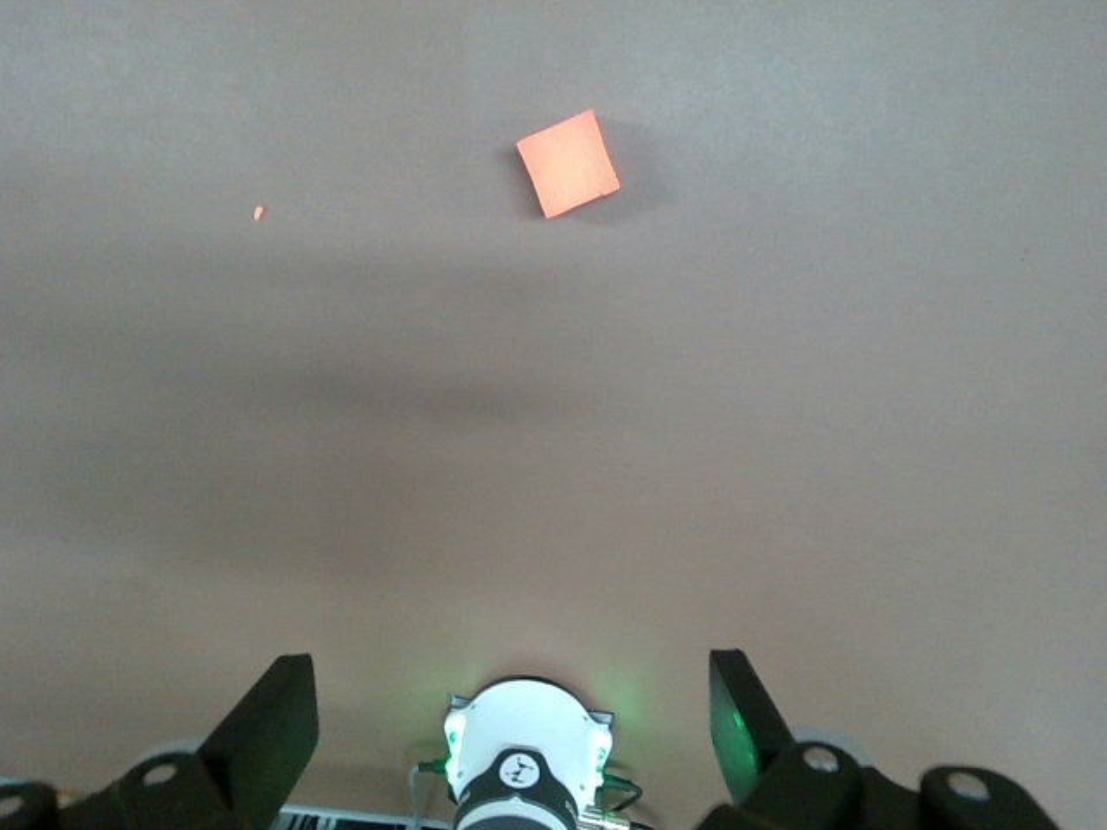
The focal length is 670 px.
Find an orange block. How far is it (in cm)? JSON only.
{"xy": [568, 165], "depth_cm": 50.7}
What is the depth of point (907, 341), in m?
0.578
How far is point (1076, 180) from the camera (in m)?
0.524
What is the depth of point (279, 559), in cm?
70.4
